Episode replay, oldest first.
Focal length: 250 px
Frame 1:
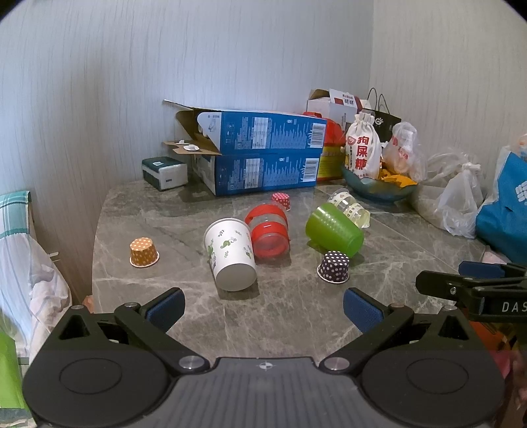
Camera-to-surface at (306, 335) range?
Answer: 25.6 centimetres
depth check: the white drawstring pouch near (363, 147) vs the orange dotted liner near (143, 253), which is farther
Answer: the white drawstring pouch
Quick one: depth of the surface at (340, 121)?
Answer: 81.6 centimetres
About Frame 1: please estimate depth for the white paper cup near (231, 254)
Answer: 29.1 centimetres
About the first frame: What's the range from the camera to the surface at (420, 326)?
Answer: 7.7 centimetres
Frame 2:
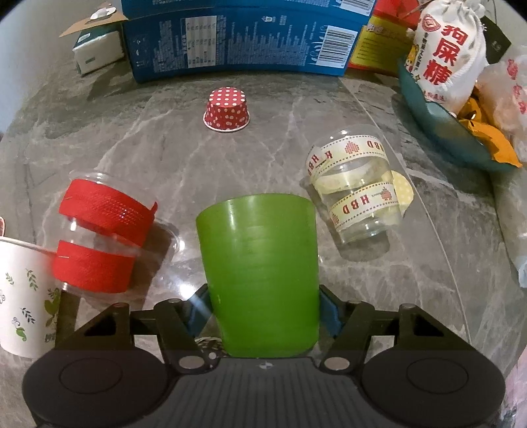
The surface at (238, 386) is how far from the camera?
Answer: 5.1 centimetres
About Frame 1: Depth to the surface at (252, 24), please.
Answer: 59.5 centimetres
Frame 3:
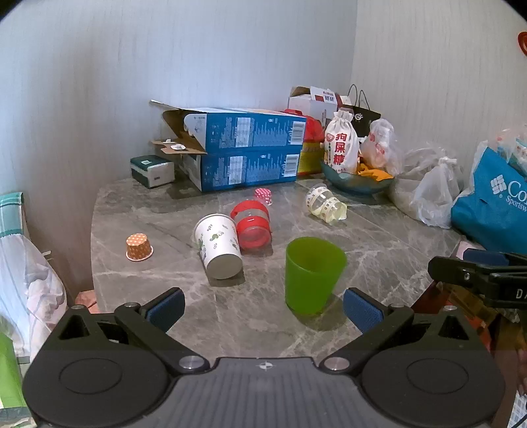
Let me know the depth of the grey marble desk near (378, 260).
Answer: 41.9 centimetres
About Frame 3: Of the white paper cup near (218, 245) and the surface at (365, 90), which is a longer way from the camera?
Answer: the surface at (365, 90)
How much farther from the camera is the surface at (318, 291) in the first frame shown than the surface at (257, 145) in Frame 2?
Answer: 9.3 centimetres
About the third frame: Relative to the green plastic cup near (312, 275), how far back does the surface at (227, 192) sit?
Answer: 36.1 centimetres
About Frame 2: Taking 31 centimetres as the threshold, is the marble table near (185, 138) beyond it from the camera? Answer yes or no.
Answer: no
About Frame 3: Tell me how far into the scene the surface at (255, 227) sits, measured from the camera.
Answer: 38.5 centimetres
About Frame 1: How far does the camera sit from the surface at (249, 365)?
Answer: 6.1 centimetres
